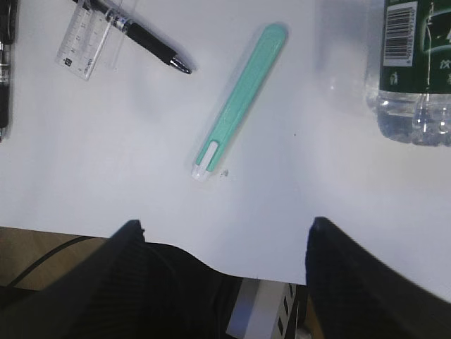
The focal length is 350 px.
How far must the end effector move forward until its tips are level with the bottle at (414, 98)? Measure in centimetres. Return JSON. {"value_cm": 7.6}
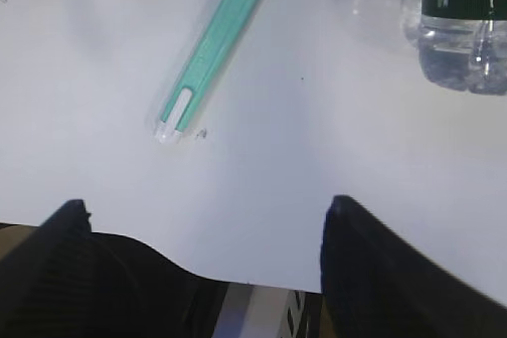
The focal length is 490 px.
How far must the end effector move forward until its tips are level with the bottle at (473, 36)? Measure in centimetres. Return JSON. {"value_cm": 7.6}
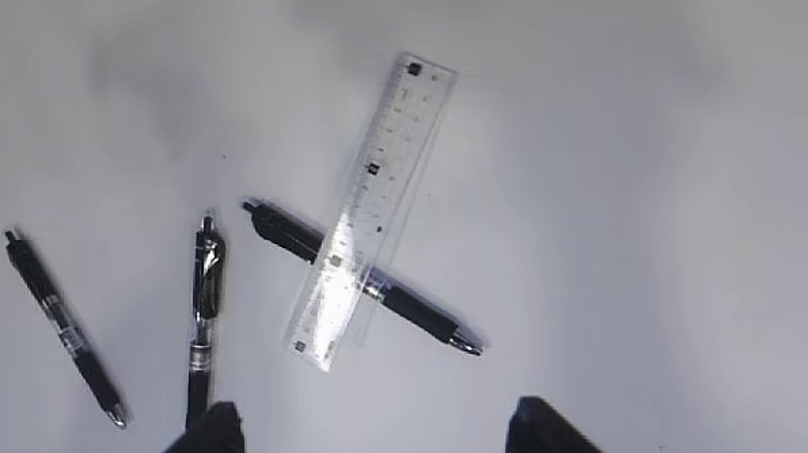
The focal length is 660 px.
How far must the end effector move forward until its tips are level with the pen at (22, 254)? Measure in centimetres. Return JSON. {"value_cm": 30.3}
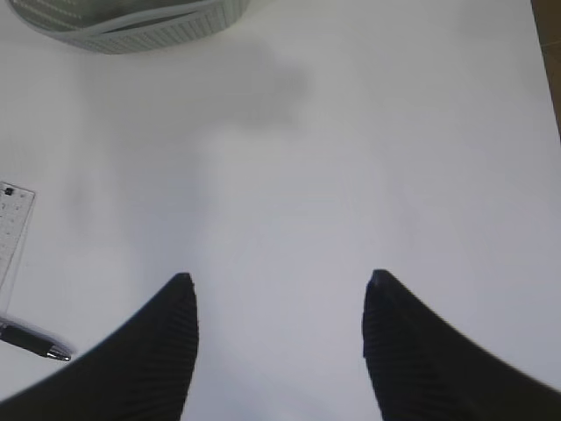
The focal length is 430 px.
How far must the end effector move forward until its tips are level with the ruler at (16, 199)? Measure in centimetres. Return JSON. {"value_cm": 20.9}
